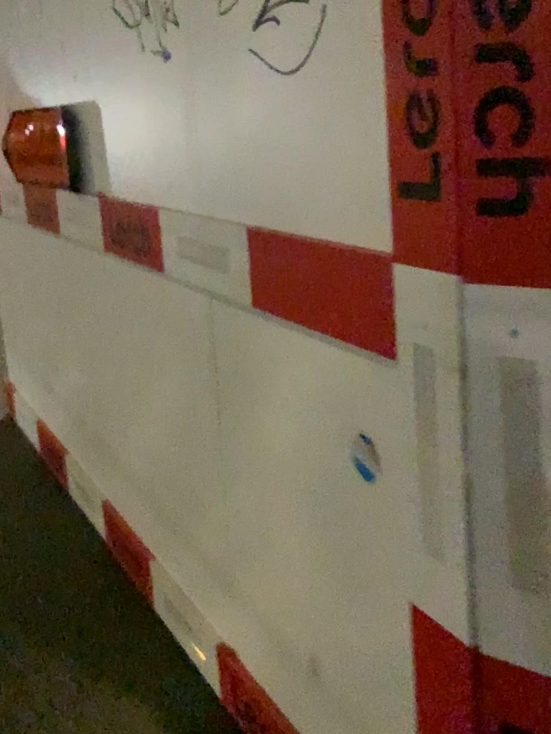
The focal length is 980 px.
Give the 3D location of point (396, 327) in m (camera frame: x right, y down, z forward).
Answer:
(0.16, -0.05, 1.30)

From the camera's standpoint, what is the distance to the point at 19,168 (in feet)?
11.8

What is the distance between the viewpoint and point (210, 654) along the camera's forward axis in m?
2.38

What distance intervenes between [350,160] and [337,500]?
1.88ft

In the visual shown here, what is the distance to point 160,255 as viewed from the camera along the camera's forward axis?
2205mm

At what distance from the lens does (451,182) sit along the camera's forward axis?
3.77 feet

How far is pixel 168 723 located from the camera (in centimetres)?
227

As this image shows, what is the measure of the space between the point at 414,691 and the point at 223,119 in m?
1.05

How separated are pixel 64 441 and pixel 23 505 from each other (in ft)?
0.90

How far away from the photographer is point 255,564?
2.04m

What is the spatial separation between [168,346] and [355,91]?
3.61 ft

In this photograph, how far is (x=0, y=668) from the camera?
8.33ft

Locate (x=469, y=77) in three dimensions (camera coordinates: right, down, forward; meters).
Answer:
(0.22, -0.33, 1.08)

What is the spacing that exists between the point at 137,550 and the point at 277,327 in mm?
1405

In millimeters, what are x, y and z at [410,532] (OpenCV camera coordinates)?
(194, 238, 1409)

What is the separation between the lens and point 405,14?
1131 millimetres

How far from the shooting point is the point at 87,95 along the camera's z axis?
2634 mm
